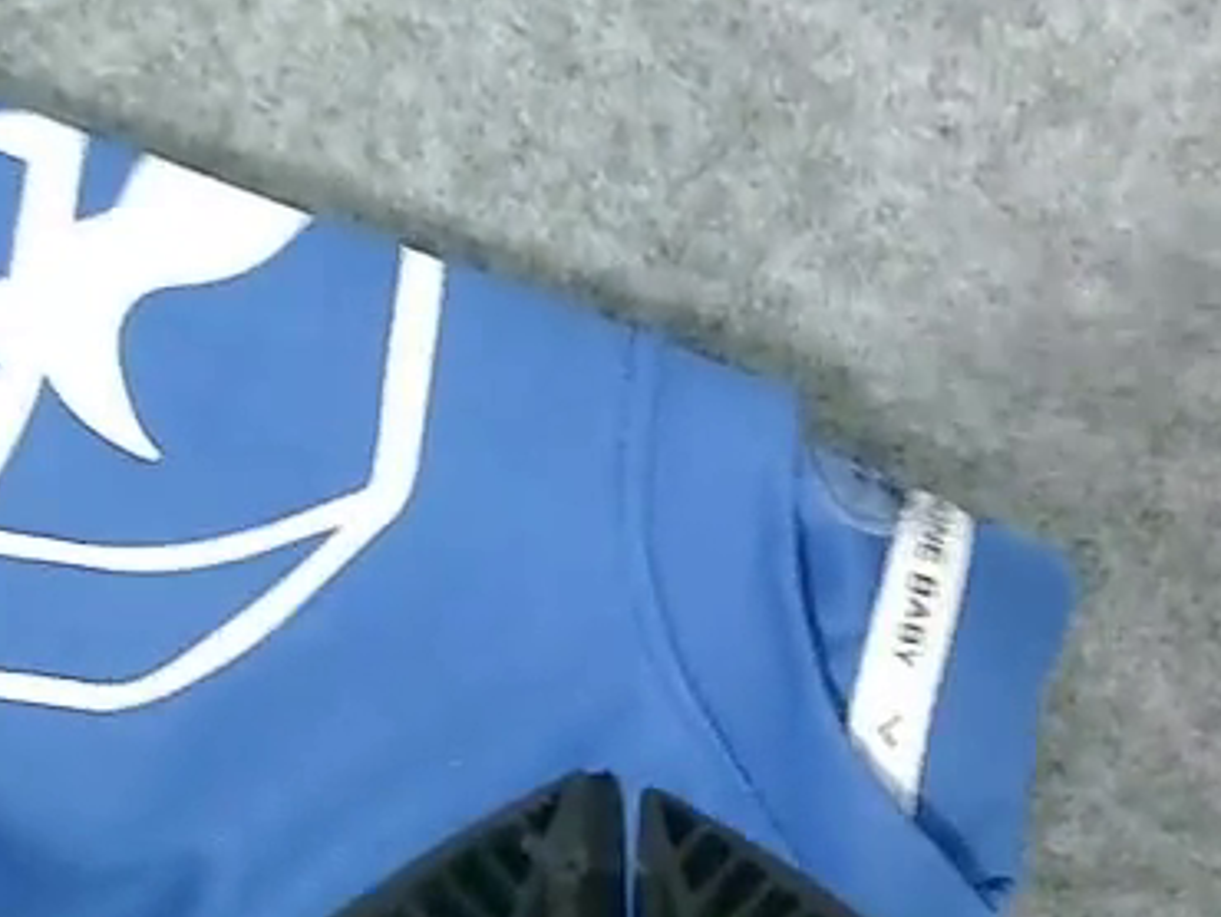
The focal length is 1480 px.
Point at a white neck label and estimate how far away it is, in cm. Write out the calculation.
Location: (915, 611)
Endpoints: (879, 772), (941, 502)
Span in the image = √((941 − 879)² + (772 − 502)²) = 277 px
Real span ≈ 3.9 cm
Depth = focal length × real span / span in the image = 1480 × 3.9 / 277 = 20.8 cm
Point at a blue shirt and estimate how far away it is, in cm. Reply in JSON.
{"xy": [140, 545], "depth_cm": 21.0}
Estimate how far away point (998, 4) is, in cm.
21.5
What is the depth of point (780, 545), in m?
0.205
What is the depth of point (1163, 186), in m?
0.222
